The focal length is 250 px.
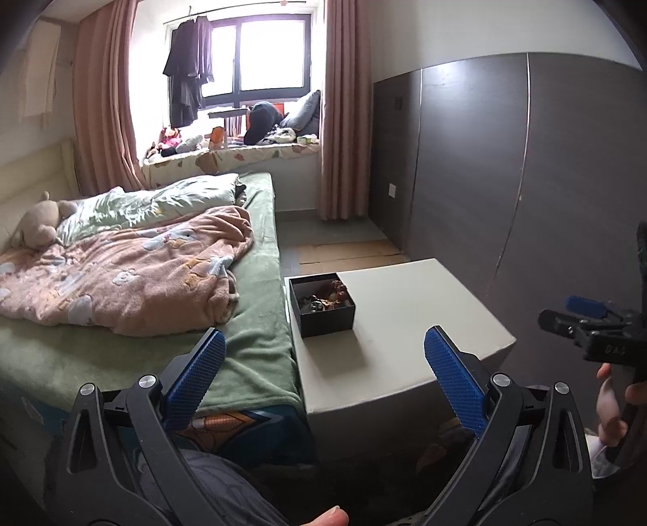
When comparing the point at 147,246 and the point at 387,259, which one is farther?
the point at 387,259

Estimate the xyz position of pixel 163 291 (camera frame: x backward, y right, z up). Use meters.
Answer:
(-0.437, -0.331, -0.065)

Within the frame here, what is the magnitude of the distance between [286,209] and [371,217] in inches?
29.52

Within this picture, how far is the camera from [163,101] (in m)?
1.917

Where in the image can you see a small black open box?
(322, 310)

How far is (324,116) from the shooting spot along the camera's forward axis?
5.312ft

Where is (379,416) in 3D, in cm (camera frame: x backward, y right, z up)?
(-37.4, 9.9, -27.9)

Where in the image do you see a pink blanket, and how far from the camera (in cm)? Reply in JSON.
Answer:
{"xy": [121, 274], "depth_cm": 48.0}

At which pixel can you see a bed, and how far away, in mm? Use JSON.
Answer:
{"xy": [250, 344], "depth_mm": 437}

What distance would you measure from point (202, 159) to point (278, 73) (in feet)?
4.973

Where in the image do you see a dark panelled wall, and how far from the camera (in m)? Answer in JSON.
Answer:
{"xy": [525, 182], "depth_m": 0.624}

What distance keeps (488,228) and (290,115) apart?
1989 mm

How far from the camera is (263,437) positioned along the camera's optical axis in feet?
1.020

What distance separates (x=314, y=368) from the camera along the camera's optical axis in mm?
395

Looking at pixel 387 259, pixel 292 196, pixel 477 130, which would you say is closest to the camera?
pixel 477 130

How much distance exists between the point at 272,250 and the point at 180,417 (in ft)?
2.416

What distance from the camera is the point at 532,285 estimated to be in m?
0.643

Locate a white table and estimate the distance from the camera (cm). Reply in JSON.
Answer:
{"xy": [404, 323], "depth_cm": 48.8}

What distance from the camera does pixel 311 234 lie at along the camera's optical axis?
192.7cm

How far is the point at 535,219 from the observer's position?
2.003 feet

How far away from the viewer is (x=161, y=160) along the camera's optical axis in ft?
5.580

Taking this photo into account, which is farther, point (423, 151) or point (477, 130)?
point (423, 151)
